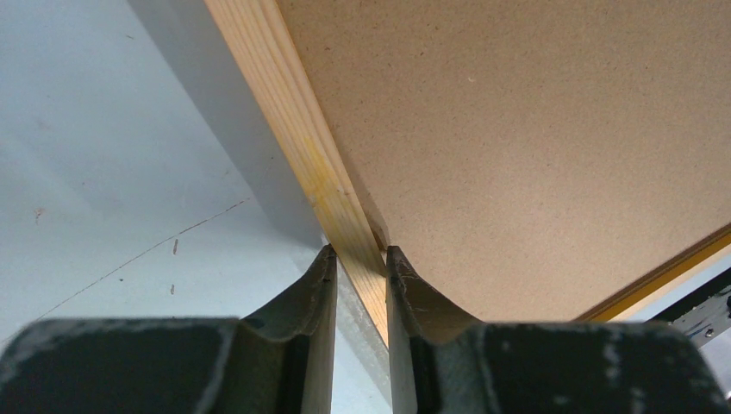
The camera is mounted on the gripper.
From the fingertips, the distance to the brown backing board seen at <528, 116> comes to 87 millimetres.
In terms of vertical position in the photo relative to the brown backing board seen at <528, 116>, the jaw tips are further down.
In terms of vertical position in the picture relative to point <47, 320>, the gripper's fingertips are further up.
